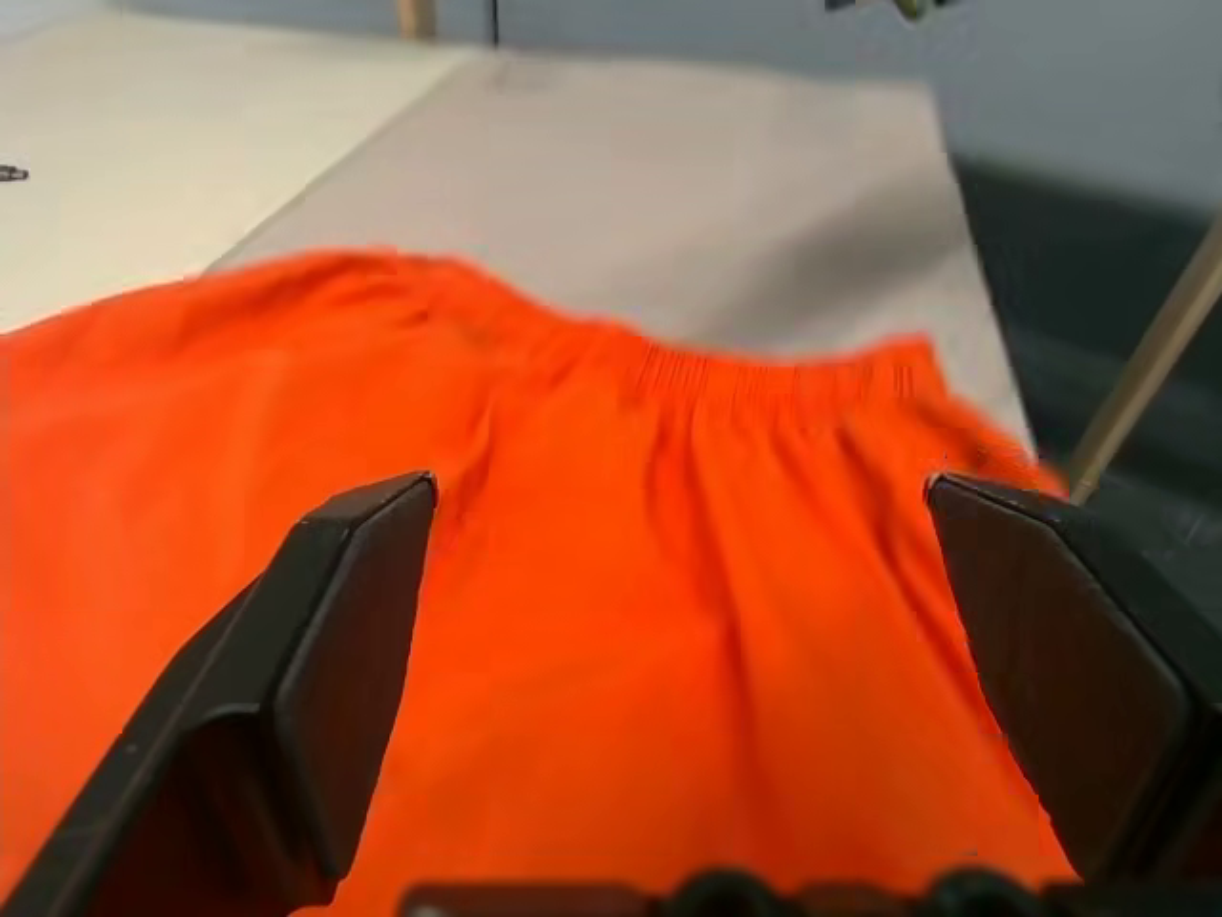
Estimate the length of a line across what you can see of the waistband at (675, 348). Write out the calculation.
True size ≈ 18.9 cm
Endpoints: (439, 311), (945, 392)
Apparent size = √((945 − 439)² + (392 − 311)²) = 512 px
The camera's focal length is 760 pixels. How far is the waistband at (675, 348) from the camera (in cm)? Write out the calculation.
Depth = focal length × true size ÷ apparent size = 760 × 18.9 ÷ 512 = 28.1 cm
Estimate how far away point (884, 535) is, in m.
0.226
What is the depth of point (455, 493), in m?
0.227
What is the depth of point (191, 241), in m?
0.393
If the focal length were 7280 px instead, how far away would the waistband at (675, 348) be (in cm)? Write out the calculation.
Depth = focal length × true size ÷ apparent size = 7280 × 18.9 ÷ 512 = 268.7 cm
